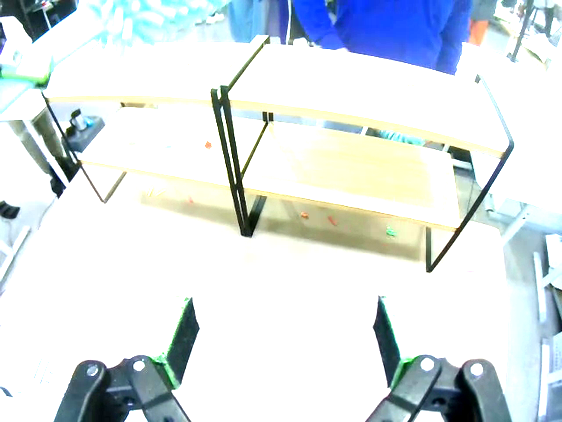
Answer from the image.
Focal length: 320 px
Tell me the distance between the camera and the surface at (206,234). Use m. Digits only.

0.688

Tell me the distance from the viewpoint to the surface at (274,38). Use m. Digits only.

2.754

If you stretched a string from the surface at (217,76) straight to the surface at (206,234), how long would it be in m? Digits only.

0.354

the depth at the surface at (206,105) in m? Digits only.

0.420

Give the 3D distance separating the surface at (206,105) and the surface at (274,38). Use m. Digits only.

2.825

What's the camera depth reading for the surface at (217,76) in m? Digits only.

0.449

